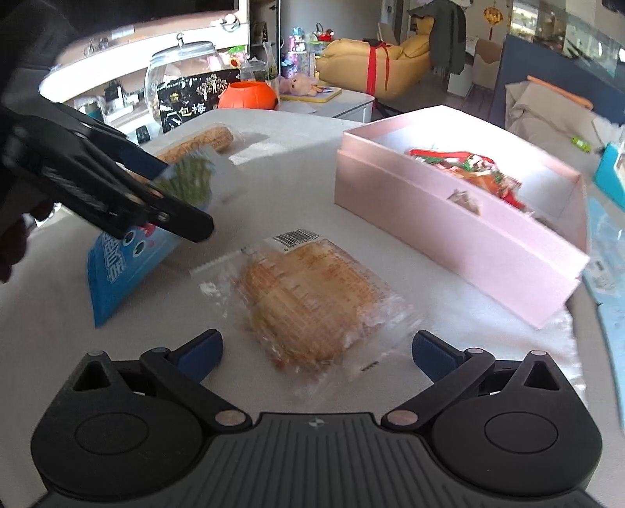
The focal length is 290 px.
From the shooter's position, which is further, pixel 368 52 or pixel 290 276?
pixel 368 52

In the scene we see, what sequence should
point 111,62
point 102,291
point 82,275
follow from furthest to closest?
1. point 111,62
2. point 82,275
3. point 102,291

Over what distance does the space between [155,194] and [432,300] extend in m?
0.174

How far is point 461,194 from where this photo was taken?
0.162 m

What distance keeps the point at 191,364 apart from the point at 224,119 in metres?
0.444

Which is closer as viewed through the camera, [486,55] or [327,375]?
[327,375]

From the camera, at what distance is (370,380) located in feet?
0.464

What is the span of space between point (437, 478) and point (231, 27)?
2.613 metres

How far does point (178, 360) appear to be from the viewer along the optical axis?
88mm

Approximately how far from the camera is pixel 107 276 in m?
0.160

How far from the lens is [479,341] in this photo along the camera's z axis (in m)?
0.155

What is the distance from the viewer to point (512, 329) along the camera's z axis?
0.159 meters

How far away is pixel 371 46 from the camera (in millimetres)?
1363

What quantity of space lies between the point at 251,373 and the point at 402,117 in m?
0.256

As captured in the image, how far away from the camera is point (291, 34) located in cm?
249.1

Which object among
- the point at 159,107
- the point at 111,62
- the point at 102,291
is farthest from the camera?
the point at 111,62

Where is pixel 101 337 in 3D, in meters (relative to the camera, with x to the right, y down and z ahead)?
(-0.139, 0.047, 0.147)

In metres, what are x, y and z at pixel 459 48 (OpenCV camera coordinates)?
(0.868, -1.317, 1.246)

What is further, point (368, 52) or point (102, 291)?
point (368, 52)

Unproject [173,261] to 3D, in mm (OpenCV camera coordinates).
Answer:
(-105, -3, 197)

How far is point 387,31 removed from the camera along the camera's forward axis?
3108mm

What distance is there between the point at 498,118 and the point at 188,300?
1918 mm

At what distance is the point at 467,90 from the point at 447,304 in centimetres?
385.5
